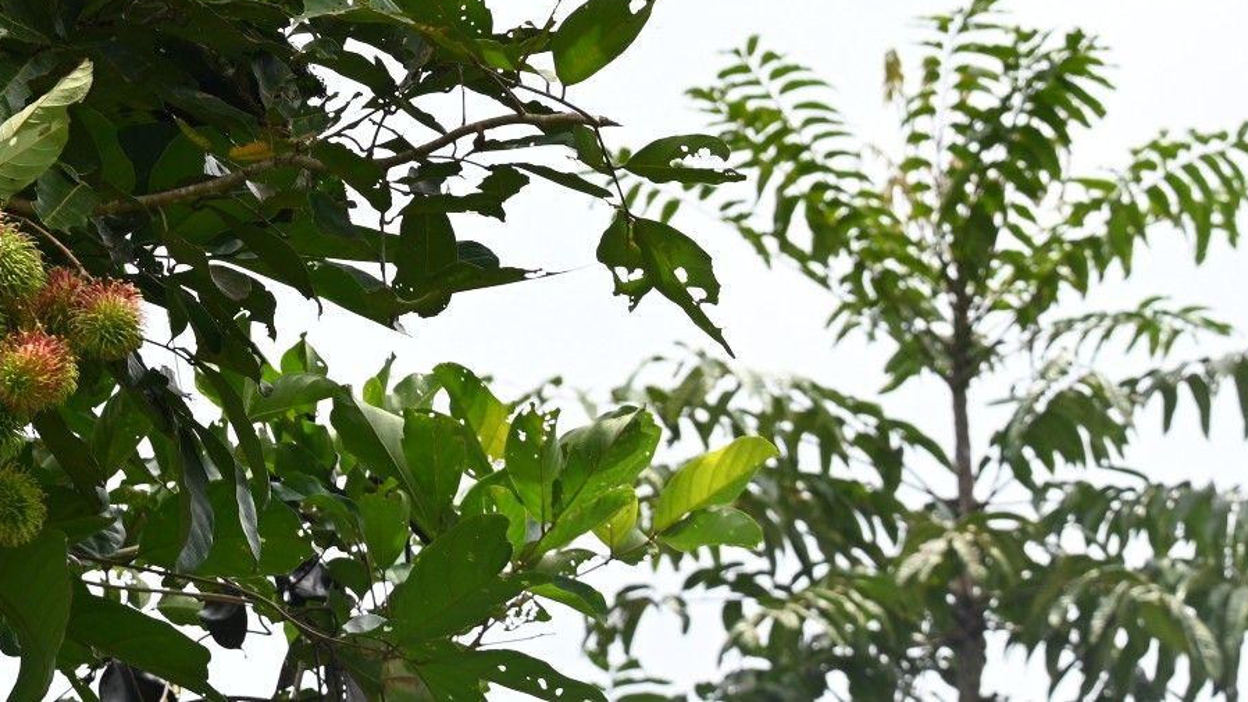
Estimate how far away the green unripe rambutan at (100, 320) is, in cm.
519.2
